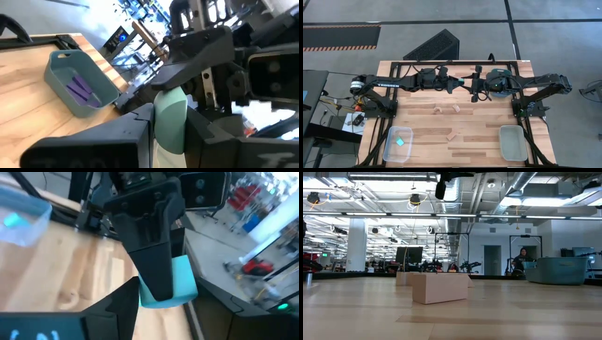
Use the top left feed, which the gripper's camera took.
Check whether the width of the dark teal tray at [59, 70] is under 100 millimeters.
No.

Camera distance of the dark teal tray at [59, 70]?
It's about 0.464 meters away.

